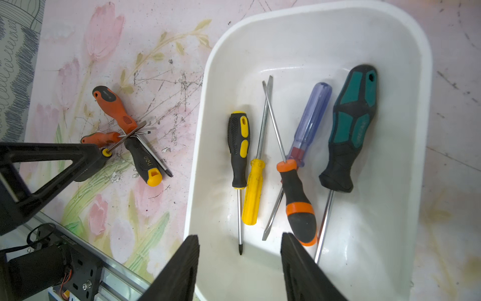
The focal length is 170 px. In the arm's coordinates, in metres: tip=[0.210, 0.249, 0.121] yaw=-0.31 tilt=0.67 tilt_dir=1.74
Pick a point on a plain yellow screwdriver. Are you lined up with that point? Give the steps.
Plain yellow screwdriver: at (253, 193)
Where the gripper would land, going straight down: (271, 205)
Error right in the picture ≈ -0.017 m
Error up in the picture ≈ 0.013 m
Picture right, in the arm's axes = (cos(yaw), sin(yaw)) = (cos(-0.31), sin(-0.31)) = (0.952, -0.305)
Picture up, in the arm's axes = (-sin(yaw), cos(yaw)) = (0.305, 0.952)
Move = error right × picture right + error up × picture up = -0.017 × (0.952, -0.305) + 0.013 × (0.305, 0.952) = (-0.012, 0.018) m
New position = tip + move = (0.210, 0.249) + (-0.012, 0.018) = (0.198, 0.267) m
Distance to move = √((-0.012)² + 0.018²) = 0.022 m
Lined up (within 0.02 m)? 0.022 ≥ 0.02, so no
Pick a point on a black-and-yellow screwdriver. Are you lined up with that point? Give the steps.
Black-and-yellow screwdriver: at (238, 148)
Where the gripper would land, going straight down: (271, 205)
Error right in the picture ≈ -0.032 m
Error up in the picture ≈ 0.060 m
Picture right, in the arm's axes = (cos(yaw), sin(yaw)) = (cos(-0.31), sin(-0.31)) = (0.952, -0.305)
Picture up, in the arm's axes = (-sin(yaw), cos(yaw)) = (0.305, 0.952)
Move = error right × picture right + error up × picture up = -0.032 × (0.952, -0.305) + 0.060 × (0.305, 0.952) = (-0.012, 0.067) m
New position = tip + move = (0.210, 0.249) + (-0.012, 0.067) = (0.198, 0.316) m
Distance to move = √((-0.012)² + 0.067²) = 0.068 m
Lined up (within 0.02 m)? 0.068 ≥ 0.02, so no
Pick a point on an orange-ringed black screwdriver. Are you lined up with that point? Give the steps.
Orange-ringed black screwdriver: at (297, 200)
Where the gripper would land, going straight down: (271, 205)
Error right in the picture ≈ 0.029 m
Error up in the picture ≈ 0.010 m
Picture right, in the arm's axes = (cos(yaw), sin(yaw)) = (cos(-0.31), sin(-0.31)) = (0.952, -0.305)
Picture up, in the arm's axes = (-sin(yaw), cos(yaw)) = (0.305, 0.952)
Move = error right × picture right + error up × picture up = 0.029 × (0.952, -0.305) + 0.010 × (0.305, 0.952) = (0.031, 0.001) m
New position = tip + move = (0.210, 0.249) + (0.031, 0.001) = (0.241, 0.250) m
Distance to move = √(0.031² + 0.001²) = 0.031 m
Lined up (within 0.02 m)? 0.031 ≥ 0.02, so no
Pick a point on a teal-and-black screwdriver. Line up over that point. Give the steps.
Teal-and-black screwdriver: at (349, 125)
Where the gripper would land, going straight down: (271, 205)
Error right in the picture ≈ 0.075 m
Error up in the picture ≈ 0.074 m
Picture right, in the arm's axes = (cos(yaw), sin(yaw)) = (cos(-0.31), sin(-0.31)) = (0.952, -0.305)
Picture up, in the arm's axes = (-sin(yaw), cos(yaw)) = (0.305, 0.952)
Move = error right × picture right + error up × picture up = 0.075 × (0.952, -0.305) + 0.074 × (0.305, 0.952) = (0.094, 0.048) m
New position = tip + move = (0.210, 0.249) + (0.094, 0.048) = (0.304, 0.297) m
Distance to move = √(0.094² + 0.048²) = 0.106 m
Lined up to begin with (within 0.02 m)? 0.106 ≥ 0.02, so no
